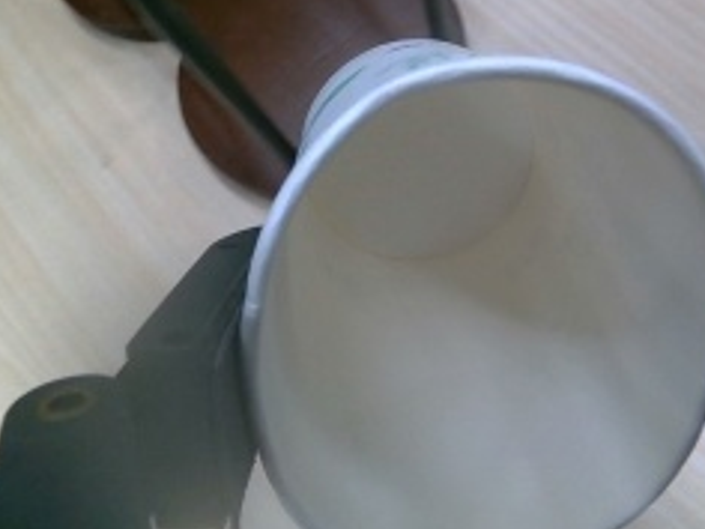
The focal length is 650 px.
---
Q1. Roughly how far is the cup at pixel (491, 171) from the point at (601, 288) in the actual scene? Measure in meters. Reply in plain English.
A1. About 0.042m.

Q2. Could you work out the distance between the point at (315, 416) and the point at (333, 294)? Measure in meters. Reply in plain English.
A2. roughly 0.034m

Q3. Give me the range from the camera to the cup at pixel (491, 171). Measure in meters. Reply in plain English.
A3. 0.134m, roughly.

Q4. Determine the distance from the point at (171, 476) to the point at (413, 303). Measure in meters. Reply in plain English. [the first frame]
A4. Straight line: 0.072m.

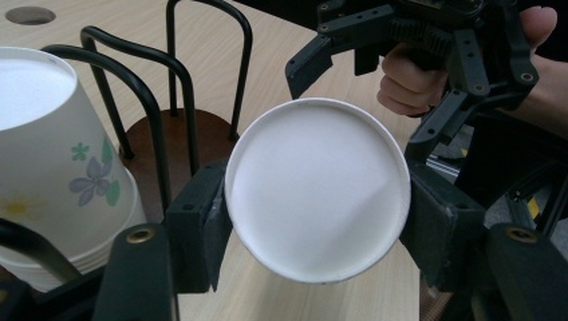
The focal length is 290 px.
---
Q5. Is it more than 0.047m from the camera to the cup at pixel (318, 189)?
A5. Yes

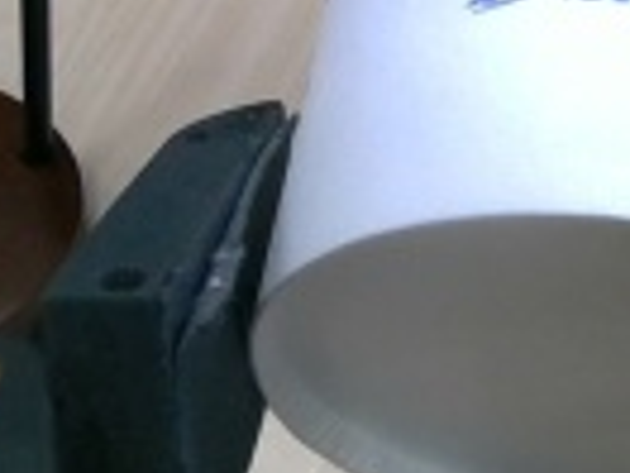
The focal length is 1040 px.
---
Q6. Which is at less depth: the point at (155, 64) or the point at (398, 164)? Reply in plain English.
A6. The point at (398, 164) is the nearer one.

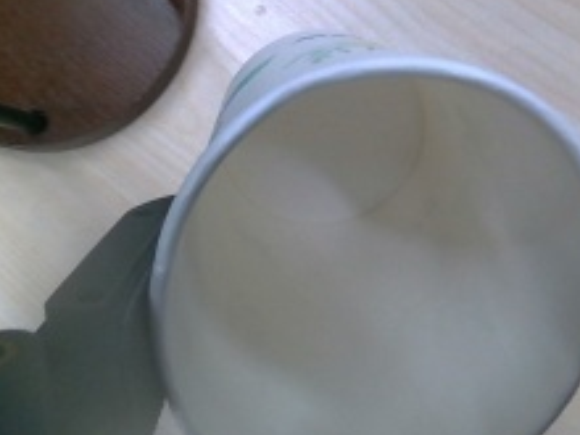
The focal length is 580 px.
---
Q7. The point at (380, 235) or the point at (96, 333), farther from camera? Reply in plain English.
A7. It would be the point at (380, 235).

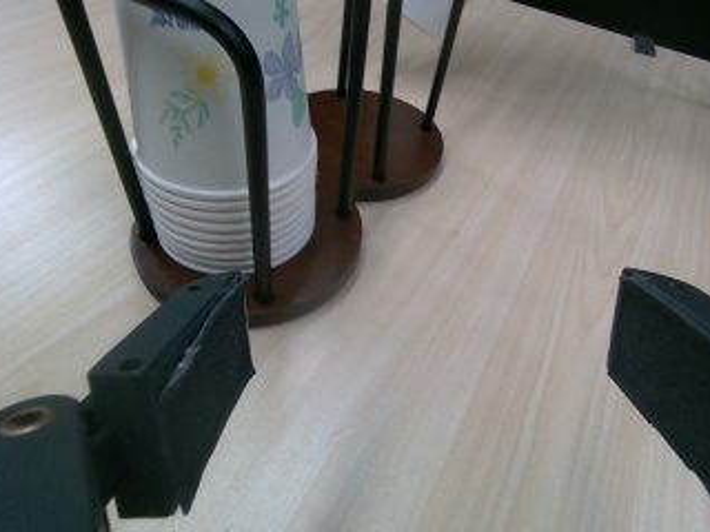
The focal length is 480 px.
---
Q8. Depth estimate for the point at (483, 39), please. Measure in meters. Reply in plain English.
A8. 0.437m from the camera.

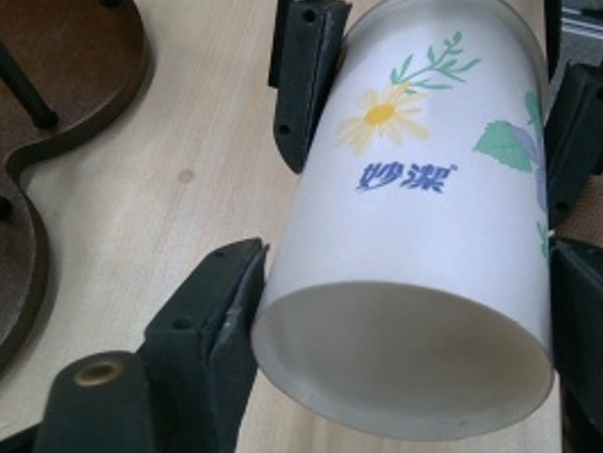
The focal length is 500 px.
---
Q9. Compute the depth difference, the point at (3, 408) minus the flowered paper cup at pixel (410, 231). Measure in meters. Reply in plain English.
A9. Roughly 0.091m farther from the camera.

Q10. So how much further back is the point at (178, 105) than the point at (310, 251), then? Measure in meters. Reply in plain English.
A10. I'd say 0.139m.

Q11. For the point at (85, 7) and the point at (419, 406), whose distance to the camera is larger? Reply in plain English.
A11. The more distant is the point at (85, 7).

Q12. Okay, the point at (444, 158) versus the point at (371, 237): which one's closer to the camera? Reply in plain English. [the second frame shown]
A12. That would be the point at (371, 237).

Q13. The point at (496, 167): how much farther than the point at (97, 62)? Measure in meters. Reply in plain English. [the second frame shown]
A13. The point at (496, 167) sits 0.259m further back.

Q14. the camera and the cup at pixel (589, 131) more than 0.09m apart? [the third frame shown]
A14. No

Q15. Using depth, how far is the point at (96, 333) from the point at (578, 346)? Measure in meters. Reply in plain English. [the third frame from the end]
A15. Estimated: 0.067m.

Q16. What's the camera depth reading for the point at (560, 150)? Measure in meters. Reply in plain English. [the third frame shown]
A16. 0.071m from the camera.

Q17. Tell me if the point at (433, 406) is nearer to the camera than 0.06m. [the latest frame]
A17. No

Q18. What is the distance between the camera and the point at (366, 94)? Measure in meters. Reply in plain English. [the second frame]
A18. It's roughly 0.403m from the lens.

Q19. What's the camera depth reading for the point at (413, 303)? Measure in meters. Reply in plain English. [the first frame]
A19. About 0.134m.

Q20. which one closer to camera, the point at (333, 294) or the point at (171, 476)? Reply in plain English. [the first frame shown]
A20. The closer one is the point at (171, 476).

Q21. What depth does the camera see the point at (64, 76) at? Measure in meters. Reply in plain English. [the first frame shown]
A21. Looks like 0.274m.

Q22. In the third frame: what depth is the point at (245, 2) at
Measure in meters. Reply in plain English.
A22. Estimated at 0.354m.

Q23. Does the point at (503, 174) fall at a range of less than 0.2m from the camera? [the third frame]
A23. Yes

